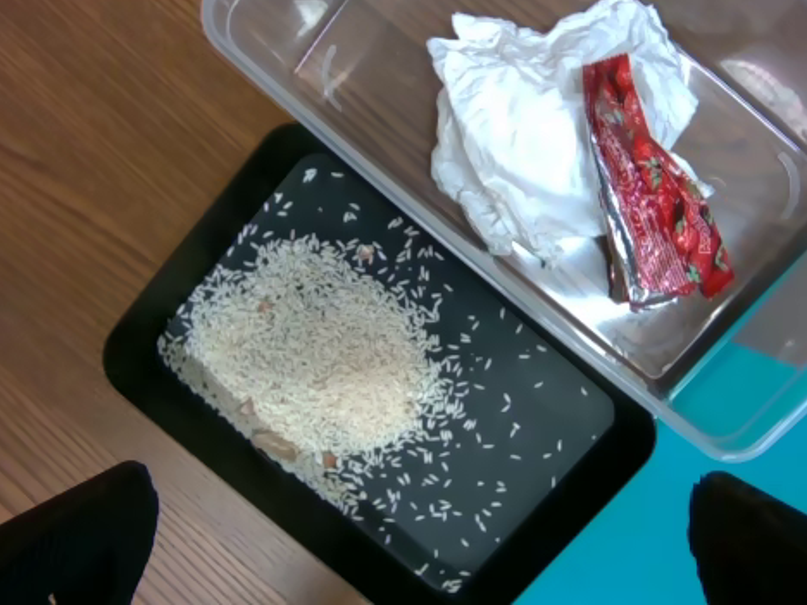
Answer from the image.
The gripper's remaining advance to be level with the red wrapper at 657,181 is 0.210 m.
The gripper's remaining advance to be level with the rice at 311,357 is 0.224 m.
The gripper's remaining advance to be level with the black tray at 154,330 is 0.231 m.
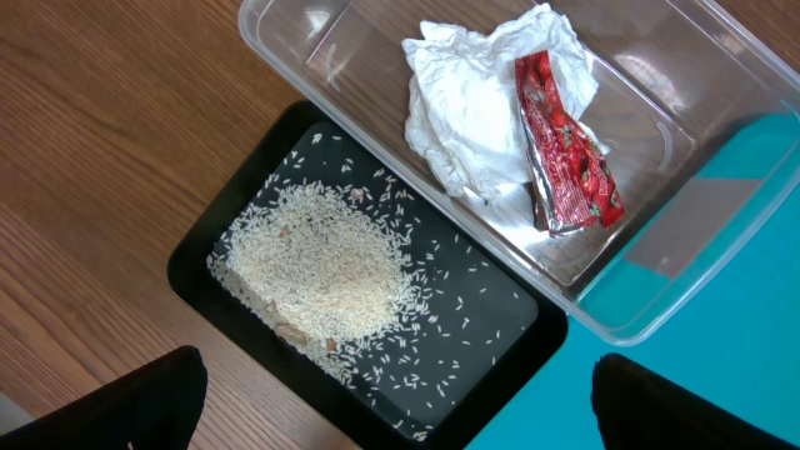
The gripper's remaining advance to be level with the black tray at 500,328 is 0.200 m.
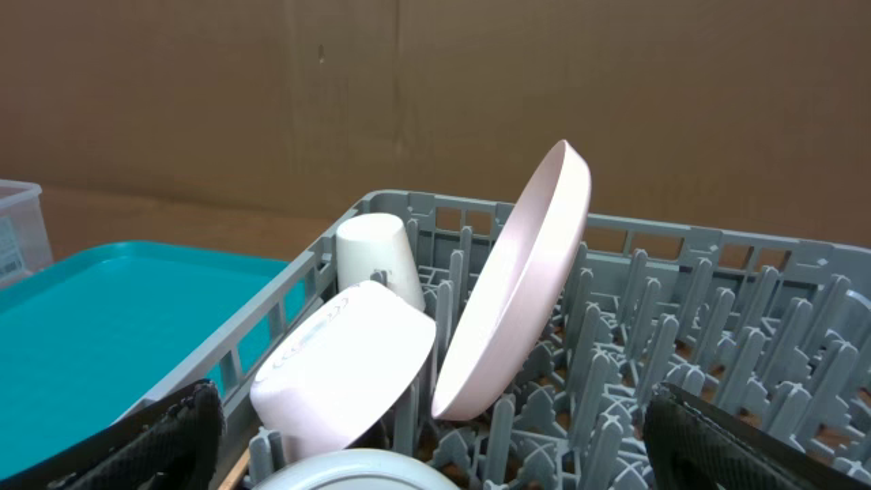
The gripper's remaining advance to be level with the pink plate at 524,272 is 0.092 m.
